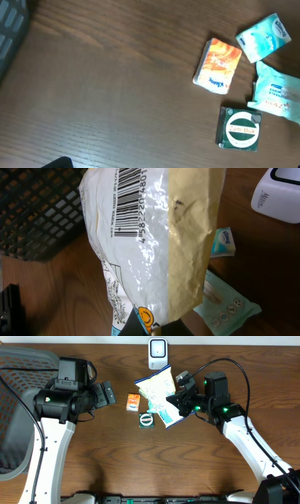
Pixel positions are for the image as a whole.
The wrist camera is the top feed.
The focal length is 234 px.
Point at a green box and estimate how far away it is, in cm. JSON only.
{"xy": [240, 129], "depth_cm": 35.9}
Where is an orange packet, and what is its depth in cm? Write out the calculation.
Pixel: (217, 66)
Opposite edges: (208, 90), (226, 43)
Size in the image = √((226 − 208)² + (90 − 43)²) = 50 px
True size ≈ 7.7 cm
Distance = focal length × true size / size in the image = 234 × 7.7 / 50 = 36.0 cm
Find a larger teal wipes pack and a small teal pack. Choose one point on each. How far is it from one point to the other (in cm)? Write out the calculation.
Larger teal wipes pack: pixel (282, 95), depth ≈ 36.8 cm
Small teal pack: pixel (263, 36), depth ≈ 36.8 cm
Difference across the image ≈ 9.8 cm
Depth difference = 36.8 − 36.8 = 0.0 cm
Straight-line distance = √(difference across the image² + depth difference²) = √(9.8² + 0.0²) = 9.8 cm
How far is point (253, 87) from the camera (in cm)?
39.3
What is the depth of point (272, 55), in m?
0.403
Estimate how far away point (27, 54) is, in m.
0.319
